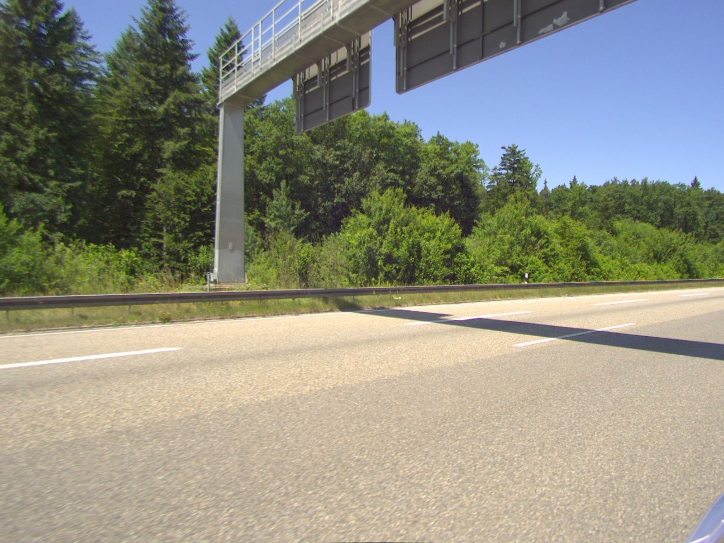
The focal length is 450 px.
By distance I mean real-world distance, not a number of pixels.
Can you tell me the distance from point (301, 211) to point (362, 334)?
1519 inches

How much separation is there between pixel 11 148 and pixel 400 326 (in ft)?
113

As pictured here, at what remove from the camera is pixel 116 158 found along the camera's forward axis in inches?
1835

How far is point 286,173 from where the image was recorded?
4362cm

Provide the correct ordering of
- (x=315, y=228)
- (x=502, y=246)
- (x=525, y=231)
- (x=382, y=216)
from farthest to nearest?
(x=315, y=228), (x=525, y=231), (x=502, y=246), (x=382, y=216)

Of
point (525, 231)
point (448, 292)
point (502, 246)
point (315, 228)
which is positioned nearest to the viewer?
point (448, 292)

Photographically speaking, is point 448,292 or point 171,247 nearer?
point 448,292

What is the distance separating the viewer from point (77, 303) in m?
12.0

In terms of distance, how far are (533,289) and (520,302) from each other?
18.3 ft

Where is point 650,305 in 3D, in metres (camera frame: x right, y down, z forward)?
(11.93, 1.37, 18.12)

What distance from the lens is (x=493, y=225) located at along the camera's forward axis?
34.2 metres

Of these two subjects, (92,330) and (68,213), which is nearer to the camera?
(92,330)

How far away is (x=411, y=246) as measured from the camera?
81.3 feet

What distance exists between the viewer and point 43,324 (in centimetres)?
1132

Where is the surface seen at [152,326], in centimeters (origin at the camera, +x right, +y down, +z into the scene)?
(-537, 137, 1179)

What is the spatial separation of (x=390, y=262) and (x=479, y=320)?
1210 centimetres

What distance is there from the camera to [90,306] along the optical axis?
12.6 m

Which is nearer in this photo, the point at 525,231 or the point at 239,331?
the point at 239,331

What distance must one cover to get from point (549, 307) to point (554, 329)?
6.71 meters

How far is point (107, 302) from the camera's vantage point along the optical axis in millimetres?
12434

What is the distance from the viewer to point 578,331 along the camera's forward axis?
10.5 m

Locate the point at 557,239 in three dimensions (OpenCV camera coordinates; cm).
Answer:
(1539, -243, 3467)

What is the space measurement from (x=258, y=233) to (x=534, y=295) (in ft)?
82.2
